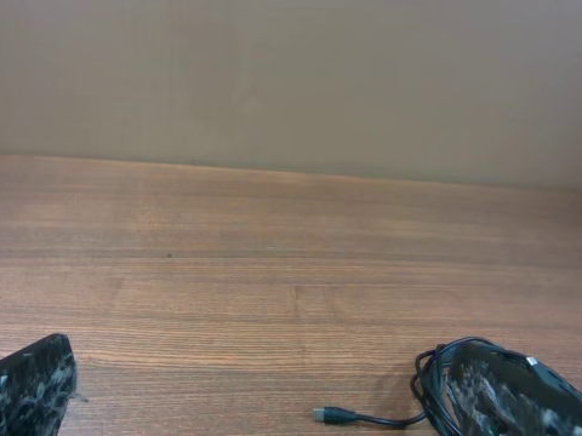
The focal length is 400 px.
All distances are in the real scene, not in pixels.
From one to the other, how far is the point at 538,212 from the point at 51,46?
0.748 metres

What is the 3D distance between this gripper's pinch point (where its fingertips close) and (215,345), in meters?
0.233

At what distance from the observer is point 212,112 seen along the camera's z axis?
58.6 centimetres

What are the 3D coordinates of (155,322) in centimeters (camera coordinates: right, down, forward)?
(-11.3, 8.8, 32.2)

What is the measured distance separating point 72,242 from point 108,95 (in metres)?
0.259

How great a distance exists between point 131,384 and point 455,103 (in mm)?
592

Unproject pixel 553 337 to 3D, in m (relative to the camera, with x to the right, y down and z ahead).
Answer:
(0.244, 0.111, 0.378)

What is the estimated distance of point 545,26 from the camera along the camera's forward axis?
581 mm

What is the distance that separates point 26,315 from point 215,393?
0.173m

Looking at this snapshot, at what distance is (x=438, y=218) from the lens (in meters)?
0.561

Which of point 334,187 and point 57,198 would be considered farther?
point 334,187

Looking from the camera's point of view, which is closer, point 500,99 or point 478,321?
point 478,321

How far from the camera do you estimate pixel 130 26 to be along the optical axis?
512 mm

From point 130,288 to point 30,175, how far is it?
0.292 meters

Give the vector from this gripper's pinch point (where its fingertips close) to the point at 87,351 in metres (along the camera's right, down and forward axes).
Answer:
(-0.147, 0.068, 0.192)

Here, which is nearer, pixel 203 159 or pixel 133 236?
pixel 133 236

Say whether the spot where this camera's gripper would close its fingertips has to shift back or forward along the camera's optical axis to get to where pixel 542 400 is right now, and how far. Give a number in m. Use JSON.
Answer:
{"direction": "back", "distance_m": 0.026}

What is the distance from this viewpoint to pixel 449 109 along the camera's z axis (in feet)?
2.067

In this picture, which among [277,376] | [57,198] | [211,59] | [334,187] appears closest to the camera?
[277,376]

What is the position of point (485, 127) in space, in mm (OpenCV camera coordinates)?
(314, -146, 654)

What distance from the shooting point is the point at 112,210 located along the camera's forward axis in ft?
1.530

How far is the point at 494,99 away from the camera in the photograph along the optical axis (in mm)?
631

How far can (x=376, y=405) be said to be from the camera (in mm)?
287

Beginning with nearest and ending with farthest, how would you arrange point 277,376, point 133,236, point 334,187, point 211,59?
point 277,376, point 133,236, point 211,59, point 334,187

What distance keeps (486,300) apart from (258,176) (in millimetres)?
349

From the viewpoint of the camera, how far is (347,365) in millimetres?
314

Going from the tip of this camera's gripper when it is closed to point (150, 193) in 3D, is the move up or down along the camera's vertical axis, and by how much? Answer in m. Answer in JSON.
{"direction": "up", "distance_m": 0.067}
